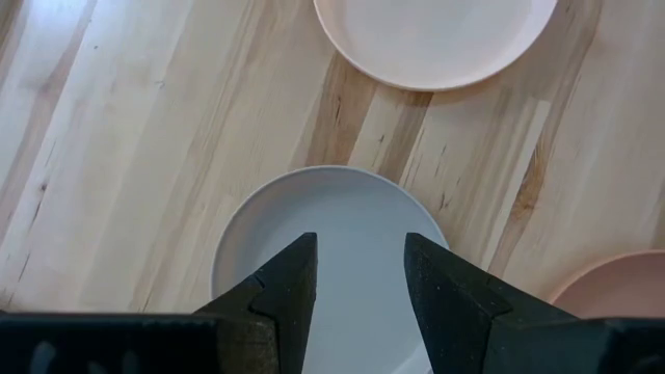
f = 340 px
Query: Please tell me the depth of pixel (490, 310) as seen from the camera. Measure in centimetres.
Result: 6.1 centimetres
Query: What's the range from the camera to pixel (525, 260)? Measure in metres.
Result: 0.259 metres
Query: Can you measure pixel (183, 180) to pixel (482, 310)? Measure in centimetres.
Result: 27.8 centimetres
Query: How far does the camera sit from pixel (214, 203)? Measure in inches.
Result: 11.2 inches
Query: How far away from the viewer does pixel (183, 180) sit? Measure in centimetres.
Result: 28.9 centimetres
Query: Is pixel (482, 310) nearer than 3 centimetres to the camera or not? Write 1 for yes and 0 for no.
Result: 0
